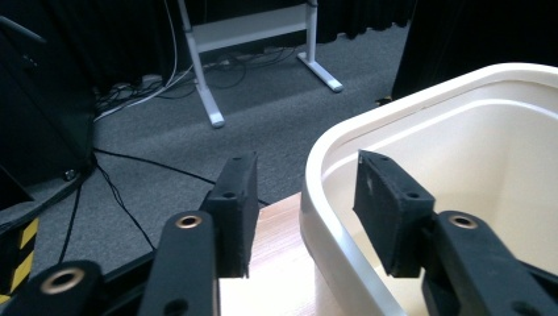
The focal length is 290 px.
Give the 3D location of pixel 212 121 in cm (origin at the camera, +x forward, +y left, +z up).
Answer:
(152.5, 36.0, 19.7)

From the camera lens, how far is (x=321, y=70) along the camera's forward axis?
183.5cm

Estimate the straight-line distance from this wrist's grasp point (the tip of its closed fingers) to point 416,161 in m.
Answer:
0.10

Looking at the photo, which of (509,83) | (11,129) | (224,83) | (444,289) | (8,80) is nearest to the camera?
(444,289)

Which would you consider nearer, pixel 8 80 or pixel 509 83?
pixel 509 83

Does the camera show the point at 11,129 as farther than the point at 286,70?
No

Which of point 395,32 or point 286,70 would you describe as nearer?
point 286,70

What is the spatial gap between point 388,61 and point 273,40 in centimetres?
82.5

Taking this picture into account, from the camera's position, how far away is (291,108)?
5.323ft

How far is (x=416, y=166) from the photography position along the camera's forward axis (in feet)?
0.59

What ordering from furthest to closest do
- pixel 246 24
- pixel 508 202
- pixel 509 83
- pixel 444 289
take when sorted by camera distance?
pixel 246 24 → pixel 508 202 → pixel 509 83 → pixel 444 289

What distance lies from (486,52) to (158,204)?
148.2cm

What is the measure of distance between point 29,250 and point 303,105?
1.38 metres

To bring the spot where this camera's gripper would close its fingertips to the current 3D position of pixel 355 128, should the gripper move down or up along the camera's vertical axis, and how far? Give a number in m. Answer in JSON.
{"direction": "up", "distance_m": 0.022}

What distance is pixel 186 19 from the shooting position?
4.699 ft

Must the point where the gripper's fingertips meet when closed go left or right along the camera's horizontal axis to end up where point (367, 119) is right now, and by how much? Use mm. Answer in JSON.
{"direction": "right", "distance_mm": 34}

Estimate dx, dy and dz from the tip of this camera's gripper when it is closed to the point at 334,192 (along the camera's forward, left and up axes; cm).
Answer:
(4.1, -2.0, -1.1)

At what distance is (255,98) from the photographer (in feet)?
5.60

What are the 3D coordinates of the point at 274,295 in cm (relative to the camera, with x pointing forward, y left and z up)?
(36.6, 0.7, -17.6)

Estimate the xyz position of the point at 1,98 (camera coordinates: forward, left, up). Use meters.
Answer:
(0.975, 0.953, 0.208)

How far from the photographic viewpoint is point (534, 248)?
0.666 ft

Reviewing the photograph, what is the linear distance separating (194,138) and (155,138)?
204mm

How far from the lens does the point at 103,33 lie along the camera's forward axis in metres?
1.59

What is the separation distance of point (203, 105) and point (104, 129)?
1.790ft

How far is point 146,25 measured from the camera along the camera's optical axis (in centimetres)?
158.2

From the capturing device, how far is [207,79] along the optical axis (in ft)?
6.11

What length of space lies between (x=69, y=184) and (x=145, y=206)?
14.86 inches
